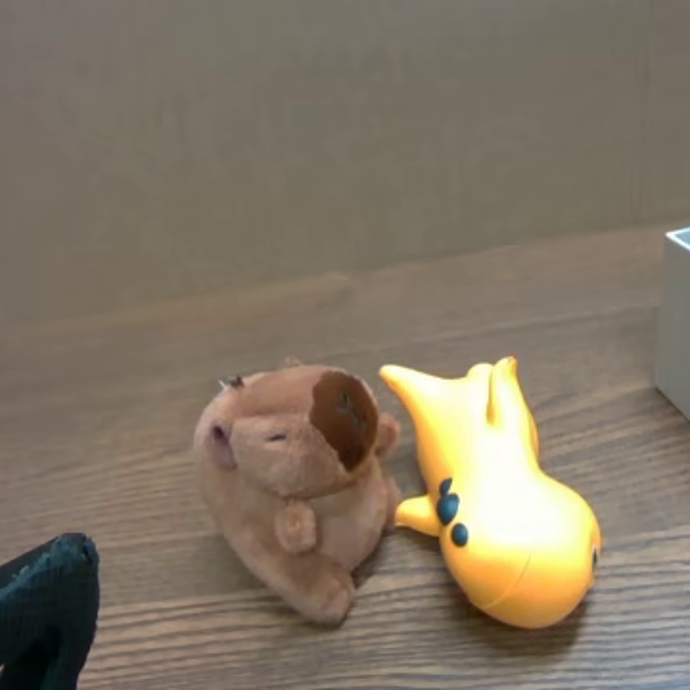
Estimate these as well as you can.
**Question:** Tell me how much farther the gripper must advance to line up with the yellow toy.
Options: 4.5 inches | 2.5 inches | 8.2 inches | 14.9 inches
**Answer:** 4.5 inches

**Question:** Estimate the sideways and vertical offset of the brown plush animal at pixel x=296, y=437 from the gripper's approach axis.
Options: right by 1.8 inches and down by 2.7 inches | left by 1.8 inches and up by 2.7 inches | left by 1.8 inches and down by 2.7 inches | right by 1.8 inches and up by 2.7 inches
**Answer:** left by 1.8 inches and down by 2.7 inches

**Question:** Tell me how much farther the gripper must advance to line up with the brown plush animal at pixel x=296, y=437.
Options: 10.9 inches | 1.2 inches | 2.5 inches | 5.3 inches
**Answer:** 5.3 inches

